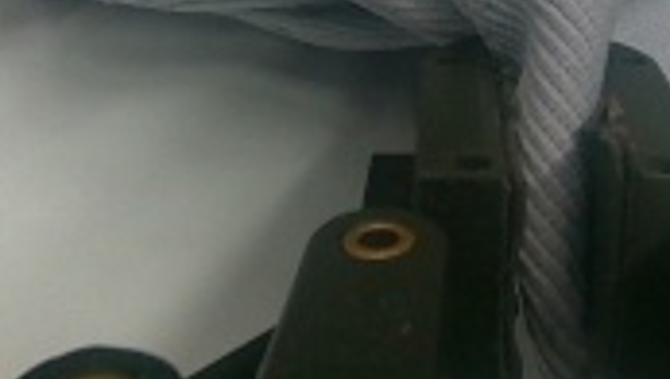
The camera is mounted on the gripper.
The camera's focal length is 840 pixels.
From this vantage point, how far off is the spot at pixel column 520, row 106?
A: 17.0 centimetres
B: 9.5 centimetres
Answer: B: 9.5 centimetres
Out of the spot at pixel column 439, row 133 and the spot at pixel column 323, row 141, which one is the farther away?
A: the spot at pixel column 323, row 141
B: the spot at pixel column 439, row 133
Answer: A: the spot at pixel column 323, row 141
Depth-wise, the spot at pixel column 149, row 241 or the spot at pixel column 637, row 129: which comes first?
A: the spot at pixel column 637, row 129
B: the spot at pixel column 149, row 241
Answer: A: the spot at pixel column 637, row 129
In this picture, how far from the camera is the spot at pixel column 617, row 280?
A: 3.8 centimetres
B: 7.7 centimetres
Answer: B: 7.7 centimetres
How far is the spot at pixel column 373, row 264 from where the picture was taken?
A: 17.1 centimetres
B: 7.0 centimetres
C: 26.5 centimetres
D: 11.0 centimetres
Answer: B: 7.0 centimetres
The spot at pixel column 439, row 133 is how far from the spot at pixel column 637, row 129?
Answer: 2.0 centimetres
